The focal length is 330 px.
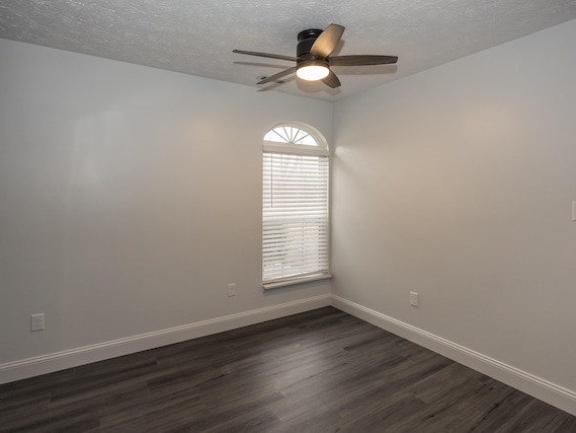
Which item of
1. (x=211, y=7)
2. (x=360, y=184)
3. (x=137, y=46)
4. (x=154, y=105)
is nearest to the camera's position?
(x=211, y=7)

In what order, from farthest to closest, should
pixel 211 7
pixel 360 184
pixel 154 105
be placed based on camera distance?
pixel 360 184 → pixel 154 105 → pixel 211 7

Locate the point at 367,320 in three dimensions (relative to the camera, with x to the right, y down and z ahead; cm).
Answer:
(92, 119, 381)

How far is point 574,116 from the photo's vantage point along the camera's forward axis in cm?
222

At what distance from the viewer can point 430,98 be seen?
3.11 metres

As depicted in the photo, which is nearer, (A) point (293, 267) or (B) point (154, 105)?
(B) point (154, 105)

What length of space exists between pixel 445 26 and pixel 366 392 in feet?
8.78

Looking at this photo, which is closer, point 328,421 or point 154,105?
point 328,421

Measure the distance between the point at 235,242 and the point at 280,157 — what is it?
113cm

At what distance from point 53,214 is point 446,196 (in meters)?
3.36

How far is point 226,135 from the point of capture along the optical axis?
3482mm

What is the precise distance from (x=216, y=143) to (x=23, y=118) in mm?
1558

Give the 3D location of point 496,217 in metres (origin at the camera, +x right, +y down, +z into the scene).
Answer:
(1.66, 0.01, 2.65)

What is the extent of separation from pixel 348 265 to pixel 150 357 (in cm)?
235

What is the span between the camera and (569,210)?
2.25 m

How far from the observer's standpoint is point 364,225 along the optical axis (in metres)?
3.84

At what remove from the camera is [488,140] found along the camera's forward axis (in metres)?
2.68

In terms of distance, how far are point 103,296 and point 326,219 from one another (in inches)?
104

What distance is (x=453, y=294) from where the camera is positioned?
2990mm

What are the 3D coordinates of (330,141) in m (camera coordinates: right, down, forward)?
(0.54, -0.96, 4.25)

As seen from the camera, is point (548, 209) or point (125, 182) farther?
point (125, 182)

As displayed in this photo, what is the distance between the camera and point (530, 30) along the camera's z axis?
237 cm

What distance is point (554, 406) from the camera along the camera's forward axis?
7.65 ft
